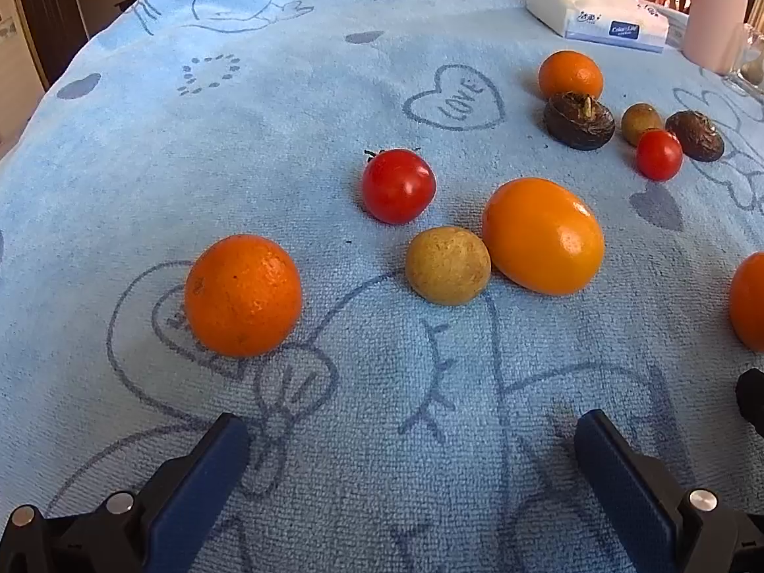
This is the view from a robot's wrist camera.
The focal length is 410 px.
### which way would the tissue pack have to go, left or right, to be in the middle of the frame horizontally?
Left.

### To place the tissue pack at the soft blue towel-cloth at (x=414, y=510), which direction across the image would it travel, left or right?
Left.

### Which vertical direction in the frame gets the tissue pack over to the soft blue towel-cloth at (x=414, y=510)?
Down.

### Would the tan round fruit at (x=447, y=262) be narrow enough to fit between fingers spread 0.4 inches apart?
No.

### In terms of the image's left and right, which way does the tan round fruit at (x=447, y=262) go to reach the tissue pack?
Right.

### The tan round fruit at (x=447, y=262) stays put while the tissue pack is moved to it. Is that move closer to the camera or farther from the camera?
Closer.

